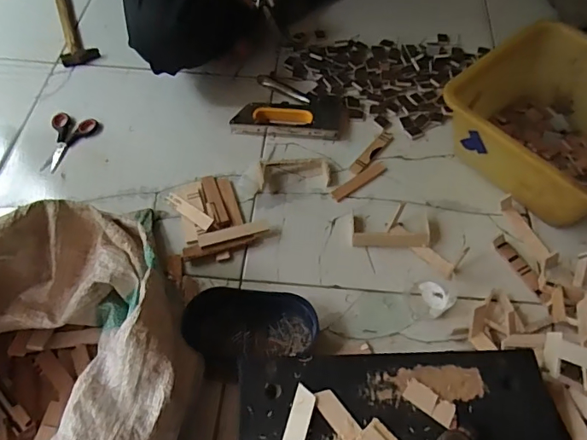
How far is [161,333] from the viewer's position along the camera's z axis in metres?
0.470

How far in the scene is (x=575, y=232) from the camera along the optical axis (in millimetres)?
663

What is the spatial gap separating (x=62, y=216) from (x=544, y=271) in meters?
0.589

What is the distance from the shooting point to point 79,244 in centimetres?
53.5

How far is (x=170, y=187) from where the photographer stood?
2.328 ft

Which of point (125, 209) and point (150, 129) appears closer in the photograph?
point (125, 209)

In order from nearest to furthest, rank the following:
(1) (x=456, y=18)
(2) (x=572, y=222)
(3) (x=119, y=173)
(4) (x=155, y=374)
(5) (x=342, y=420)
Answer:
(5) (x=342, y=420)
(4) (x=155, y=374)
(2) (x=572, y=222)
(3) (x=119, y=173)
(1) (x=456, y=18)

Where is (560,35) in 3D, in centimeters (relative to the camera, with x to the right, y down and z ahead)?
(39.6, -27.3, 70.9)

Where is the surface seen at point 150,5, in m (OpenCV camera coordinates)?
(-0.199, -0.299, 0.669)

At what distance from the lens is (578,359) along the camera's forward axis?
1.438ft

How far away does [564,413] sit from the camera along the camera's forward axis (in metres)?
0.463

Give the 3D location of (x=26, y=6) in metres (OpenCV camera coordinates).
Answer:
(-0.519, -0.416, 0.934)

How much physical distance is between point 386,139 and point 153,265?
0.434m

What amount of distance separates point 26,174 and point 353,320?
1.732 ft

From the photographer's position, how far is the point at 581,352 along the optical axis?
0.437 meters

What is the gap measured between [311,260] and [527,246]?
293 millimetres

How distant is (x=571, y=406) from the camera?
0.463 metres

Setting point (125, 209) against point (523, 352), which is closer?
point (523, 352)

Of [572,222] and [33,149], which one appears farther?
[33,149]

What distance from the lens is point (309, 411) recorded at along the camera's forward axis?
0.417 m

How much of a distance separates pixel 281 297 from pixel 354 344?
108mm

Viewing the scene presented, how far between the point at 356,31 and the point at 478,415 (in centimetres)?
70.2

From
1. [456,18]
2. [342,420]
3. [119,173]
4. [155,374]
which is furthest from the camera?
[456,18]
